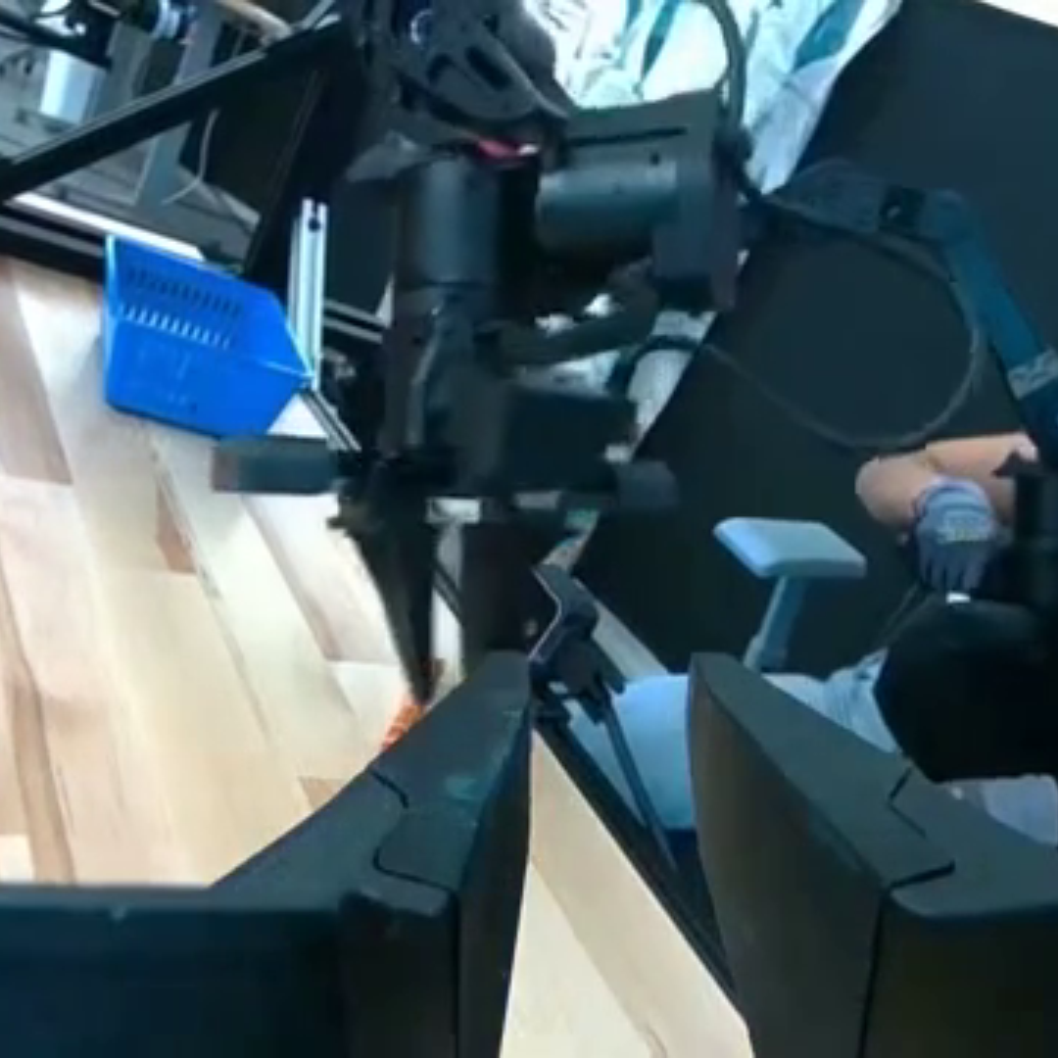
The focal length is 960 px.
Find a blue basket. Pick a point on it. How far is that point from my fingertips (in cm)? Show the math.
Where the fingertips would meet: at (621, 703), depth ≈ 11.0 cm
Blue basket: at (204, 365), depth ≈ 52.9 cm
Forward = object depth − fingertip depth = 52.9 − 11.0 = 41.9 cm
Right of the fingertips ≈ -19.3 cm
Down from the fingertips ≈ -11.4 cm
Total distance = √(forward² + right² + down²) = √(41.9² + (-19.3)² + (-11.4)²) = 47.5 cm
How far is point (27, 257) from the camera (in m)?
0.66
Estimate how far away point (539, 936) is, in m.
0.34
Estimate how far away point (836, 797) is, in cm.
7.0
